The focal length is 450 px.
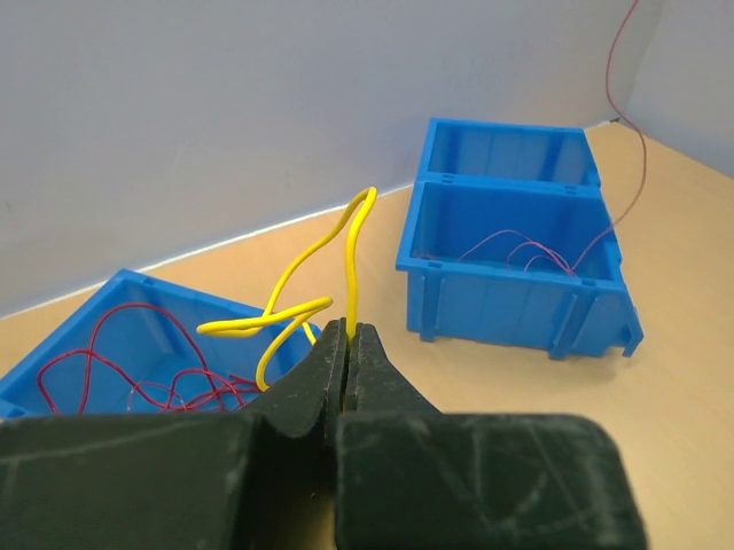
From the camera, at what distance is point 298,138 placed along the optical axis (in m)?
0.57

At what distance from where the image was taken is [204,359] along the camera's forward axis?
17.85 inches

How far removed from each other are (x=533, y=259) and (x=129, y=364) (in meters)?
0.46

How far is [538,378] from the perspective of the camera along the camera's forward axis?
45.1 cm

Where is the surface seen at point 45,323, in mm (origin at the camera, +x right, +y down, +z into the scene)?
(-381, 50, 521)

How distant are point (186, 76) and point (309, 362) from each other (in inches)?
18.30

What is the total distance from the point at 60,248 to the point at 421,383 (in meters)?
0.44

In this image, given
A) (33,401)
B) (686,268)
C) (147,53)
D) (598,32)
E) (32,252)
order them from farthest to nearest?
(598,32)
(686,268)
(32,252)
(147,53)
(33,401)

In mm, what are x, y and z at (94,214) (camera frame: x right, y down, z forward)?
(-317, -77, 512)

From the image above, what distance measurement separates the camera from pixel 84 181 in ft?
1.59

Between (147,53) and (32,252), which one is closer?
(147,53)

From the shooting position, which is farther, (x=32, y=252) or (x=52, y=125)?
(x=32, y=252)

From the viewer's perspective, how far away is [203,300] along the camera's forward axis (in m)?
0.39

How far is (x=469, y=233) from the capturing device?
1.784ft

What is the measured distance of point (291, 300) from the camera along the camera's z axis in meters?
0.54

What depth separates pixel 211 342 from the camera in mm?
425

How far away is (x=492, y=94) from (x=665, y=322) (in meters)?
0.40
